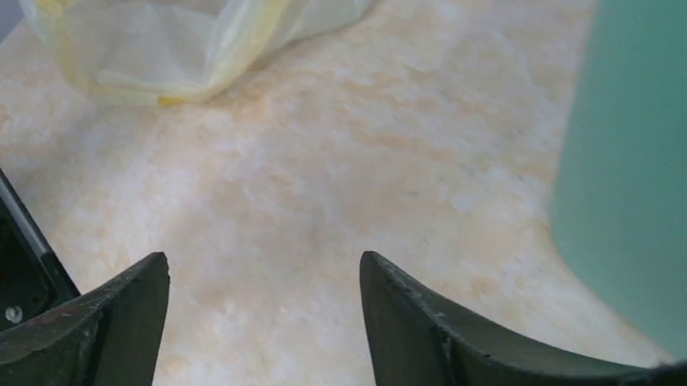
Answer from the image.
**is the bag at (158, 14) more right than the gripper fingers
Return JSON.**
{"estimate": false}

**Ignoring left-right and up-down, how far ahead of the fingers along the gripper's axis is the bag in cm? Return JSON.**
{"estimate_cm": 31.8}

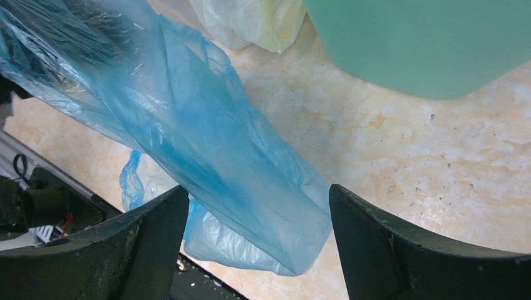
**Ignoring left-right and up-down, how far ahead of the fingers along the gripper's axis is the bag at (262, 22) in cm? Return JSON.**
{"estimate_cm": 19.1}

